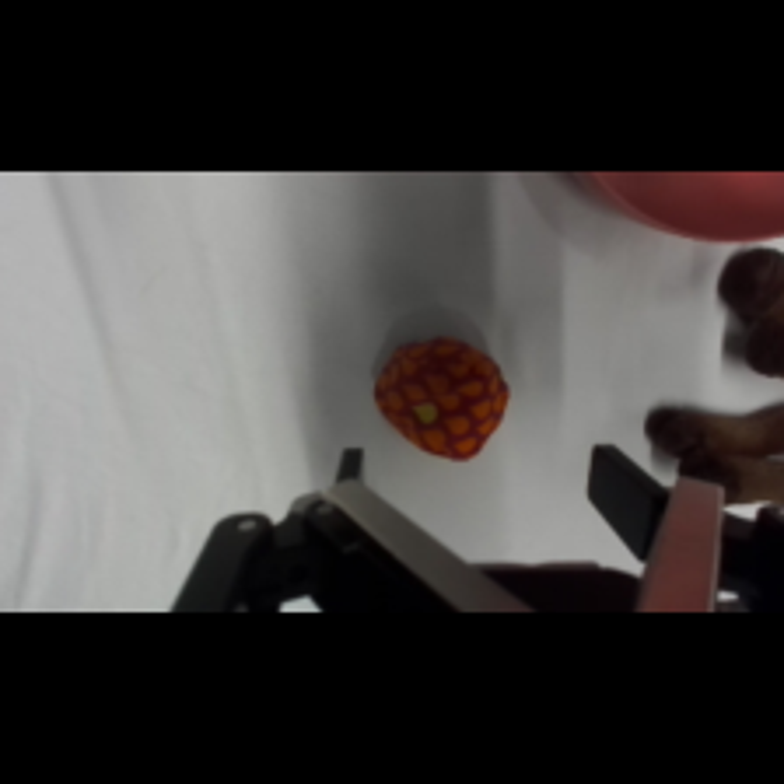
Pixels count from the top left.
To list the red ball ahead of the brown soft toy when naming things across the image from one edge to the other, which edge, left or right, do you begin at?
left

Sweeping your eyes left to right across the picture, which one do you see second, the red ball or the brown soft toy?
the brown soft toy

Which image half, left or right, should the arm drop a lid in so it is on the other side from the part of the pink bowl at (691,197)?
left

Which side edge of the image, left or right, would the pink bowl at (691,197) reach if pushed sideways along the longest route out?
left

